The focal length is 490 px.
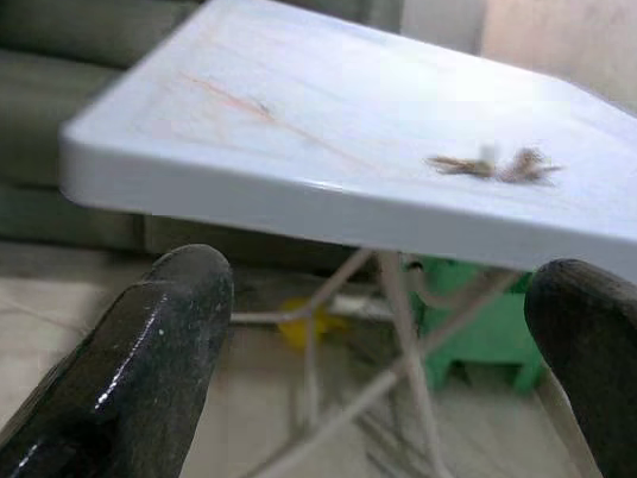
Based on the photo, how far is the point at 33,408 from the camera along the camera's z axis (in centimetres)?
5.9

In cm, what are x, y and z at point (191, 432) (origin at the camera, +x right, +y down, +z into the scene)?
(-2.2, 3.4, 8.5)

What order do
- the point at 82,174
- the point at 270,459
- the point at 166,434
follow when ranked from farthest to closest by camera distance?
the point at 270,459 → the point at 82,174 → the point at 166,434

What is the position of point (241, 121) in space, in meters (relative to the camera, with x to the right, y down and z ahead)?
(-0.057, -0.088, 0.365)

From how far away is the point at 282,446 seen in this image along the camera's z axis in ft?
3.114

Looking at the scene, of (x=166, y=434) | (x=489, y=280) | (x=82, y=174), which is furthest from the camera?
(x=489, y=280)

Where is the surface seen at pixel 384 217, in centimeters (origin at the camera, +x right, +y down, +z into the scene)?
(4.4, -1.4, 31.2)

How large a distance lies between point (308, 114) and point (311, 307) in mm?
727

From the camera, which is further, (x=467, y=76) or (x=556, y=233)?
(x=467, y=76)

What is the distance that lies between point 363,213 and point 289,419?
2.623ft

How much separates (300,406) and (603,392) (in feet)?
3.351

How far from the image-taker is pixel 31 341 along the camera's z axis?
3.376ft

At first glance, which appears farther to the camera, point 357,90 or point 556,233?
point 357,90

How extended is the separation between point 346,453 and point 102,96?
0.844 metres

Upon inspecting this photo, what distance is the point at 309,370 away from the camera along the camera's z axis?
95.2 centimetres

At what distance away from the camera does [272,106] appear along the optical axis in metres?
0.414

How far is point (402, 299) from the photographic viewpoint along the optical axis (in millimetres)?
626

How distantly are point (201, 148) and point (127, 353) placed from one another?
0.260 m

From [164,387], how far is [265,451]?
95.1cm

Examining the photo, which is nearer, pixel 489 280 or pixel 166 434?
pixel 166 434

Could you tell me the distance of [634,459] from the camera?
0.067 meters

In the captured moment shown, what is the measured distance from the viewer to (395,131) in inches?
16.91

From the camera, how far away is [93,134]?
28.1 centimetres
